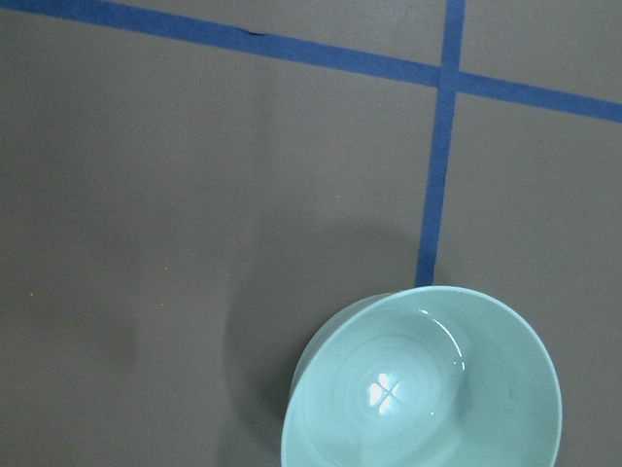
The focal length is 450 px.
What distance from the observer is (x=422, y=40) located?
0.212 meters

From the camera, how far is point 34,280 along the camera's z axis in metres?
0.185

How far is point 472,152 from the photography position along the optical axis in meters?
0.222

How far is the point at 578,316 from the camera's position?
243mm

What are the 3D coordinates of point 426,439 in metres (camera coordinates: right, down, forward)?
(0.057, 0.101, 0.223)

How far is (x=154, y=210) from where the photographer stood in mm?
193

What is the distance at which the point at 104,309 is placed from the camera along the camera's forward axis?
0.629ft

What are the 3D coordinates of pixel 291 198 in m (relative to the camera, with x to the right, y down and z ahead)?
(-0.009, -0.017, 0.205)

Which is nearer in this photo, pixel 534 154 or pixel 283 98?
pixel 283 98

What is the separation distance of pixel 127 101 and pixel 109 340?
101mm

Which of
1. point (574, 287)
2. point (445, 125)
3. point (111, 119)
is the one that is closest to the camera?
point (111, 119)

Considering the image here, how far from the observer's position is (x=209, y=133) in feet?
0.641

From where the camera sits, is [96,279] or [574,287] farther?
[574,287]

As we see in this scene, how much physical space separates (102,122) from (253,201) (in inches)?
2.75

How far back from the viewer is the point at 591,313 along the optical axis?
245 millimetres

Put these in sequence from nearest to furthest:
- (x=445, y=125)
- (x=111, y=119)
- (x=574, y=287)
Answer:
(x=111, y=119) < (x=445, y=125) < (x=574, y=287)

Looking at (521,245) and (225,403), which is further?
(521,245)

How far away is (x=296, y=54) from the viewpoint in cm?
20.1

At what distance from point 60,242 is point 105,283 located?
0.024 metres

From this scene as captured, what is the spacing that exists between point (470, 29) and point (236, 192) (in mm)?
137

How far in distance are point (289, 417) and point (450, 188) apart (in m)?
0.130

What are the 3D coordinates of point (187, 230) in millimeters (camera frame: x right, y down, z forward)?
(-54, -2, 196)

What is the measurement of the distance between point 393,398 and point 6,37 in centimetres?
22.8
